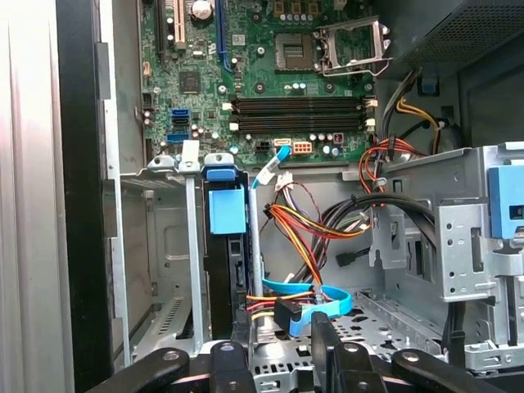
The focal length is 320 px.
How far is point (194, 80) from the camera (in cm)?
33.3
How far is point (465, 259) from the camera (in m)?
0.204
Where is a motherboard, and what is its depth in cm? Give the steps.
Pixel: (233, 81)
Edge pixels: (142, 83), (372, 83)
Size in the image = 372 - 142 = 230 px
Real size: about 24.4 cm
Distance = focal length * real size / size in the image = 320 * 24.4 / 230 = 33.9 cm
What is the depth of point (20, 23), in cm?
33.4
